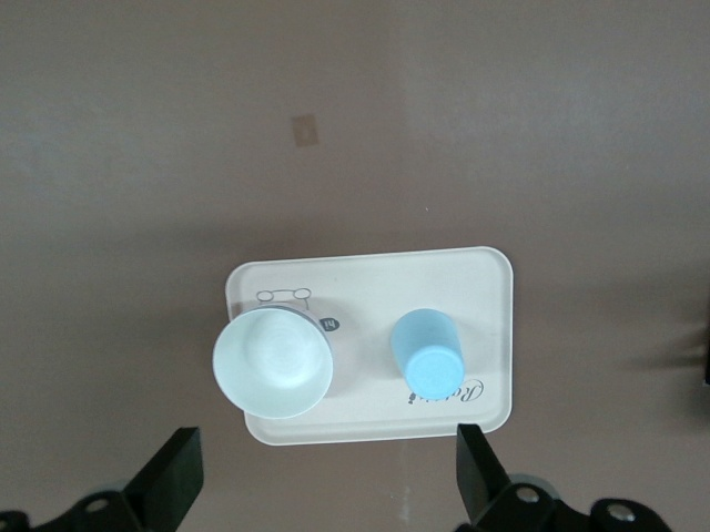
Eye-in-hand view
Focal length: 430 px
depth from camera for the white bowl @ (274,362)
approx. 469 mm
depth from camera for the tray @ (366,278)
approx. 465 mm
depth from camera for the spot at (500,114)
approx. 426 mm
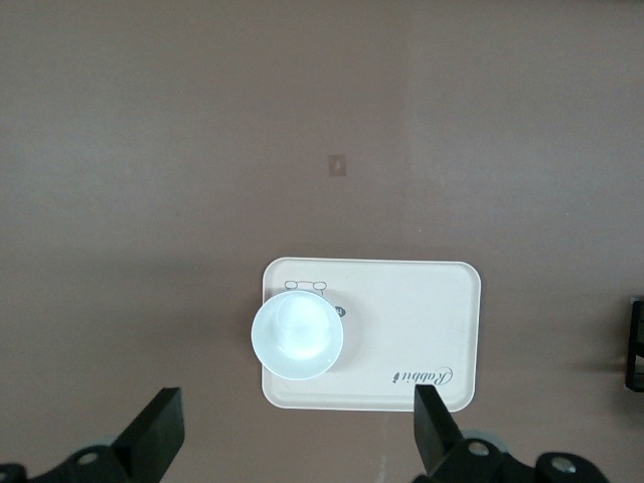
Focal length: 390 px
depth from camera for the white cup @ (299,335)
approx. 544 mm
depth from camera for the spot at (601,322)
approx. 557 mm
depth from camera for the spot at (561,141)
approx. 536 mm
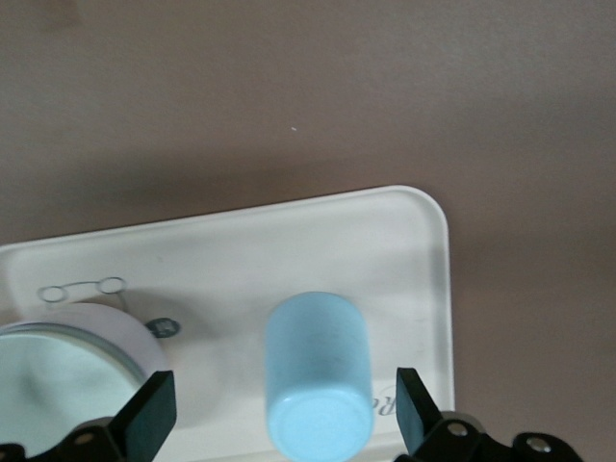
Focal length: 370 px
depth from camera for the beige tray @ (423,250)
approx. 249 mm
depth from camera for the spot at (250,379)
approx. 276 mm
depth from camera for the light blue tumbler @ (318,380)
approx. 186 mm
